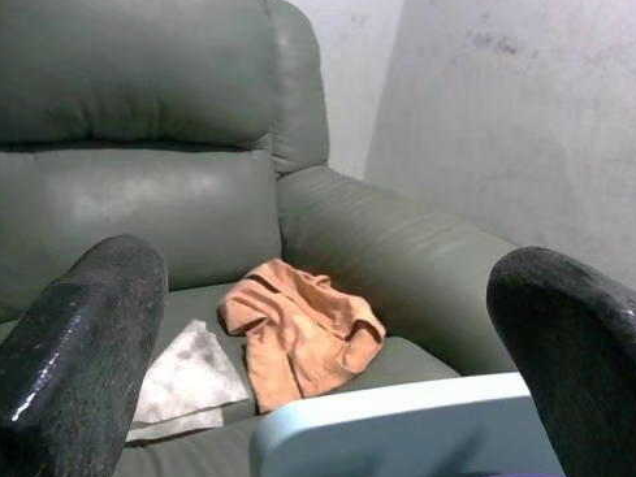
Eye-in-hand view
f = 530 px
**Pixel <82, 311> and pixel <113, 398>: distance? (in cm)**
Somewhere around 1.5 cm.

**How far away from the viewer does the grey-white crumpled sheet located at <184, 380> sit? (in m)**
It's about 0.668 m away.

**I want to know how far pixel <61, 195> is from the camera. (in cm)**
Maybe 77.9 cm.

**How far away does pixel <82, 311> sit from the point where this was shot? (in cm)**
I'd say 6.8 cm.

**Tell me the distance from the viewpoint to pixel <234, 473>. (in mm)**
The camera is 551 mm from pixel <234, 473>.

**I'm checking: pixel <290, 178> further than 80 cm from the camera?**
Yes

